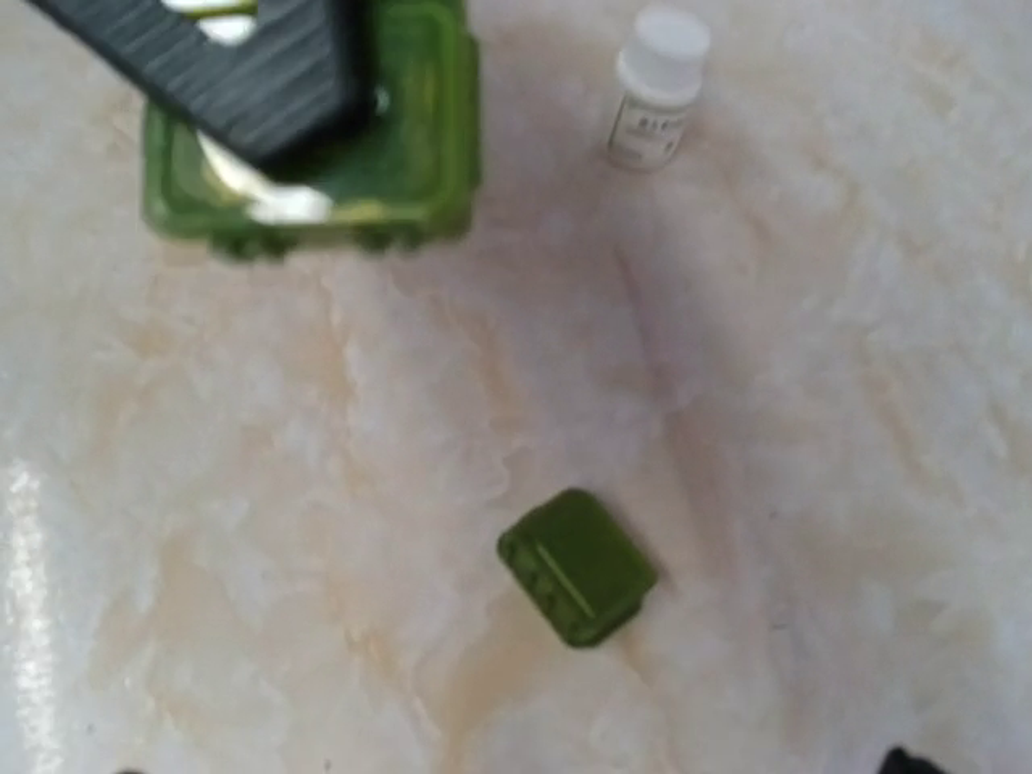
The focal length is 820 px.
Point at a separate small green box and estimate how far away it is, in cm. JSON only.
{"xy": [582, 571], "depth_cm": 21.6}
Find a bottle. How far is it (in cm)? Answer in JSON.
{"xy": [661, 60], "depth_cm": 28.1}
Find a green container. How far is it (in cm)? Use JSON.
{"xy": [403, 181], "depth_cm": 9.4}
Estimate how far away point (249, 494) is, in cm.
23.6
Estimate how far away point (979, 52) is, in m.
0.424
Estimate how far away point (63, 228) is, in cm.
27.2
